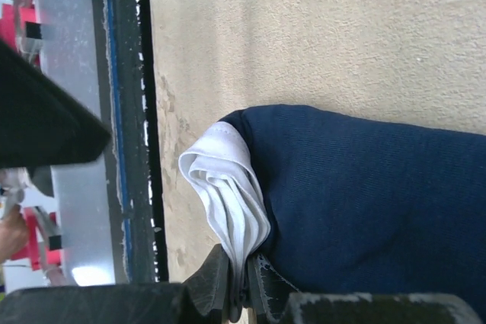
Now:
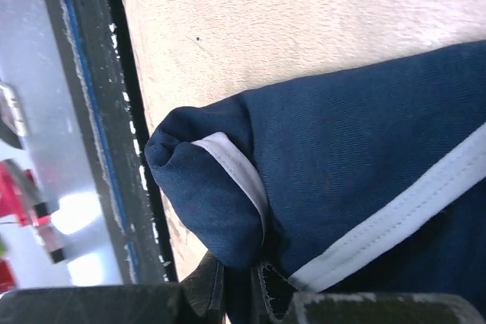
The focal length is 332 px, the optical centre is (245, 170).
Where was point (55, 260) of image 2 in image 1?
hidden
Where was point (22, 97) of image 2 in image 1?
hidden
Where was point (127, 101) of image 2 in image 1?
[141, 64]
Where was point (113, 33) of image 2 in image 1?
[138, 7]
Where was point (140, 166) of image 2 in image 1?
[144, 125]
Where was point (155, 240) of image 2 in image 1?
[149, 205]
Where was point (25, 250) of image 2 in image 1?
hidden
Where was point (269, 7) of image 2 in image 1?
out of view
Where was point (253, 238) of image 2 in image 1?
moved
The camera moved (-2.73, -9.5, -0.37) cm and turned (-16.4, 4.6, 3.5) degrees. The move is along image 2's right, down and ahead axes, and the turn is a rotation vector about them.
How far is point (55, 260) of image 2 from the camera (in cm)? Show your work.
Match in image 1: hidden, so can't triangulate
Depth by eye ~ 70.2 cm
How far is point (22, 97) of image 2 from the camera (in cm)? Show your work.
Match in image 1: hidden, so can't triangulate
Depth by eye ~ 47.2 cm
